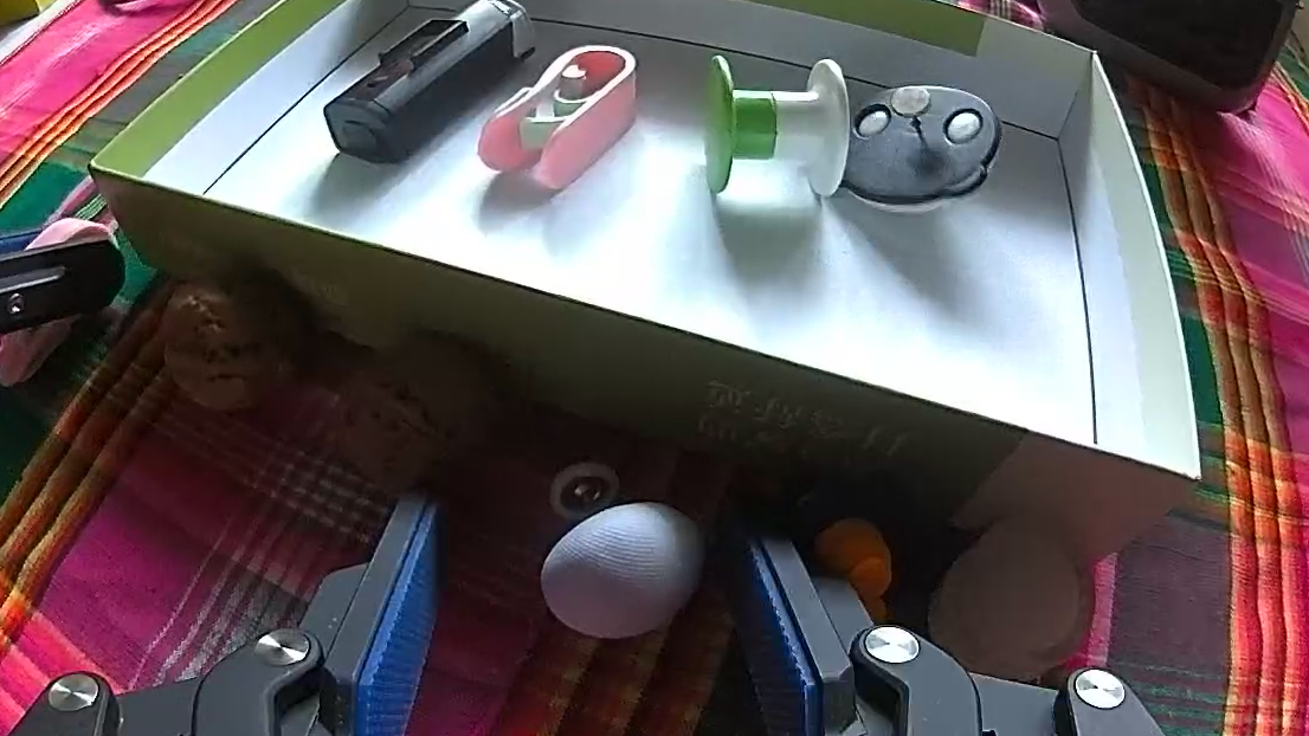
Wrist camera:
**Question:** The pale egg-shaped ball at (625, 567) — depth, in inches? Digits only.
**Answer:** 4.0

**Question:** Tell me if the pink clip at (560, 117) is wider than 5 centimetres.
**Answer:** no

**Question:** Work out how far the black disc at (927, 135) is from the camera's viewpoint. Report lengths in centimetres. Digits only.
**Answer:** 15.9

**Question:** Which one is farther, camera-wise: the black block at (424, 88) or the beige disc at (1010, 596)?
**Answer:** black block

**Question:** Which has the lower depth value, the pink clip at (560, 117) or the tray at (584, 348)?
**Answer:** tray

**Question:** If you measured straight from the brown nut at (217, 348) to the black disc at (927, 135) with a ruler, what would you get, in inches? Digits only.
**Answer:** 6.5

